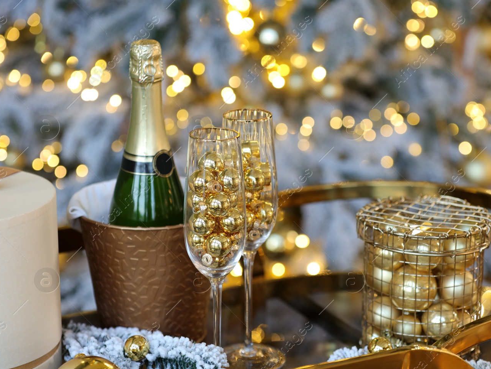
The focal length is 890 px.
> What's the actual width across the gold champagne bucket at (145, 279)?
15.5cm
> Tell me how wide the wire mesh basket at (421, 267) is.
12.8cm
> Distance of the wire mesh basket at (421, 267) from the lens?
86.4cm
